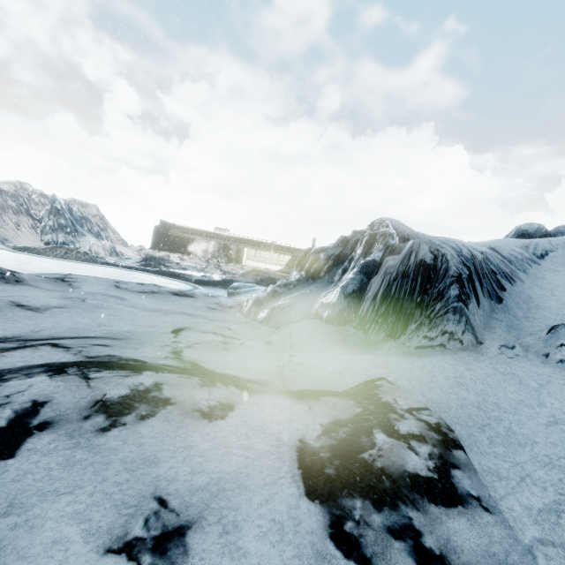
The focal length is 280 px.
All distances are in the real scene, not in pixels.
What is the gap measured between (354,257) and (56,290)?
10.2 metres

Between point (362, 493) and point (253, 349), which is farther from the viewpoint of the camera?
point (253, 349)

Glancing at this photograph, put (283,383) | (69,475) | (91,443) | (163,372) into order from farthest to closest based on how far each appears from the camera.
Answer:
(283,383), (163,372), (91,443), (69,475)

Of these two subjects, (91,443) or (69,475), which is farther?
(91,443)

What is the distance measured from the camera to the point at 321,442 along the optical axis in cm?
283

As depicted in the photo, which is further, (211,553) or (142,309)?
(142,309)

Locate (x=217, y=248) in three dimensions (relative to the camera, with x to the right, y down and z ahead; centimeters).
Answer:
(-1143, -599, 4978)

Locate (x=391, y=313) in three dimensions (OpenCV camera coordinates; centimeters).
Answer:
(252, 73, 654)

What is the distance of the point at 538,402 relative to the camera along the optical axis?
3.51 meters

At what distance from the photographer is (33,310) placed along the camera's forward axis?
6.55 meters

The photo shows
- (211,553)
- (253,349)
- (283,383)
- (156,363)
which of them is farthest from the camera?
(253,349)

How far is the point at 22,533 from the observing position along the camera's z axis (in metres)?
1.56

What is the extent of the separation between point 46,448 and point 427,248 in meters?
6.84

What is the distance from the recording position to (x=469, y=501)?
2320 mm

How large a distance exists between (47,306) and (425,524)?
8.47 meters

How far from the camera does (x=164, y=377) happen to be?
343cm

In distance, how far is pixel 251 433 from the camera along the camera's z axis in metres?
2.90

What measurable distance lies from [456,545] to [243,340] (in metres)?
5.44

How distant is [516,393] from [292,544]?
3.50 m

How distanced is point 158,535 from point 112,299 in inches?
350

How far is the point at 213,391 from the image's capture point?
3.46 meters

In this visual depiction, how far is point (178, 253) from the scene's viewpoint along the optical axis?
3950 cm

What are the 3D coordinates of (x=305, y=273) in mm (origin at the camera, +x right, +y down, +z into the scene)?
(929, -368, 11219)
